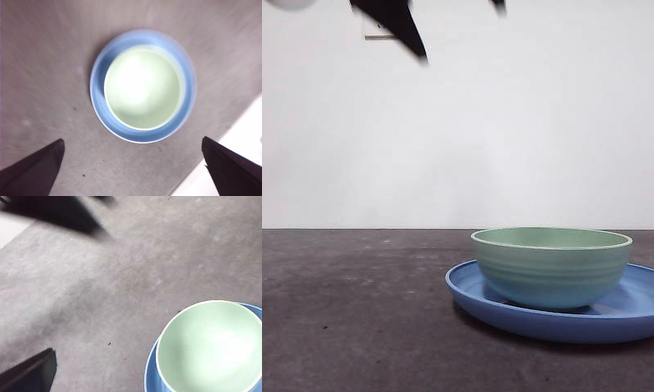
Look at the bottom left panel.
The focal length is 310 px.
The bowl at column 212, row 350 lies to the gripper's right.
